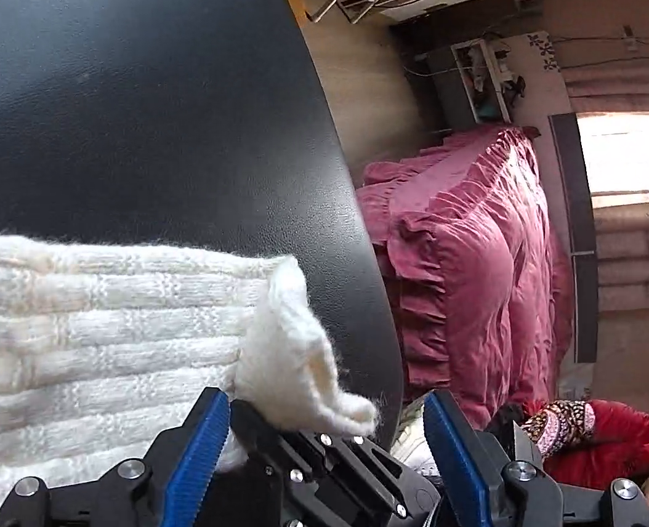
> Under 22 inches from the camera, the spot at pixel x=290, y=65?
yes
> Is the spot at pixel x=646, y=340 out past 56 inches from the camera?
yes
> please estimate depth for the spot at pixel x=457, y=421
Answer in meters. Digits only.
0.095
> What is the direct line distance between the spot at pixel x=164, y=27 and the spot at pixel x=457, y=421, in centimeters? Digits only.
25.0
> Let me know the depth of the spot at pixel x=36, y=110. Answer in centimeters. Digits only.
12.6
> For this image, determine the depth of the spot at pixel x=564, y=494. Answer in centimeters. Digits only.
6.5
